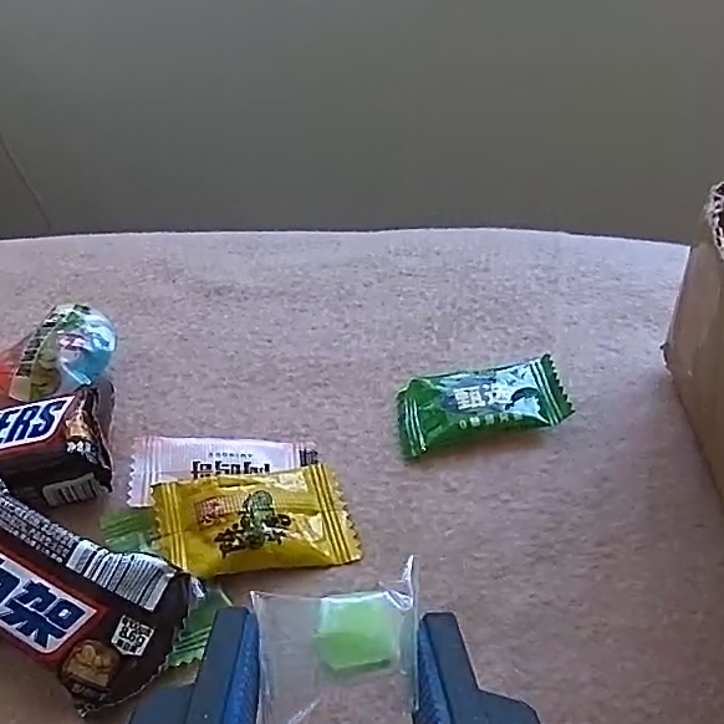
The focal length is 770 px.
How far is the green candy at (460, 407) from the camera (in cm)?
21.5
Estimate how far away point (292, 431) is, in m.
0.211
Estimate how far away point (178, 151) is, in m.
0.666
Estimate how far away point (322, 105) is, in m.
0.618
